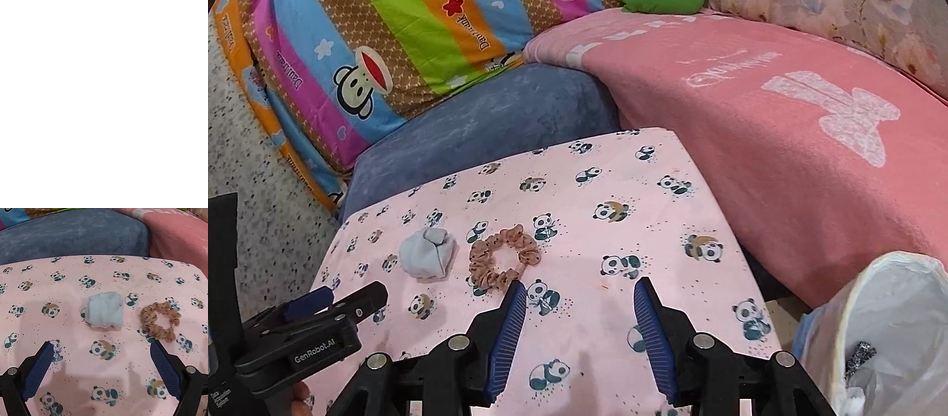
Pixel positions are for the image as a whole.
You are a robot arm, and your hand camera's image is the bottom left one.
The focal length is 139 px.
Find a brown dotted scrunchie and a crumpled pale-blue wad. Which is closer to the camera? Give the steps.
Brown dotted scrunchie: pixel (161, 322), depth ≈ 21.8 cm
Crumpled pale-blue wad: pixel (105, 312), depth ≈ 18.5 cm
Depths: 18.5 < 21.8
Closer to the camera: crumpled pale-blue wad
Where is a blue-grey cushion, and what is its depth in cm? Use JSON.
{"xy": [67, 233], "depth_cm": 43.8}
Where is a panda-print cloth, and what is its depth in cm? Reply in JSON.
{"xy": [3, 353], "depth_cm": 17.3}
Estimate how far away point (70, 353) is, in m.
0.183
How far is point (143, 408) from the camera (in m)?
0.138
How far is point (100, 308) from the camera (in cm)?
18.6
